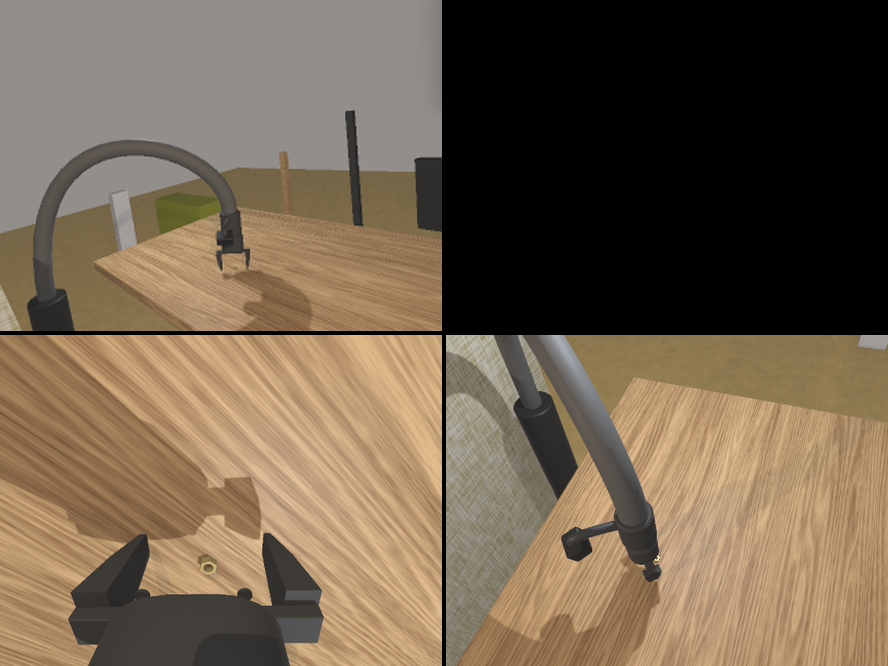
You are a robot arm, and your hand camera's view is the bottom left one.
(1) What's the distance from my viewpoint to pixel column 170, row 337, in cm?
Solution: around 9.8 cm
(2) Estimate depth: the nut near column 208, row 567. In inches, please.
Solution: around 5.9 in
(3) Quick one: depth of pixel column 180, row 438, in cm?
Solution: around 11.6 cm
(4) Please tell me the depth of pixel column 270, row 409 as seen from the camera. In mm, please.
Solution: around 112 mm
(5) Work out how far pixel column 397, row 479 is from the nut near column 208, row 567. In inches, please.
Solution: around 4.7 in
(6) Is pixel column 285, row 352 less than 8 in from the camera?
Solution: yes
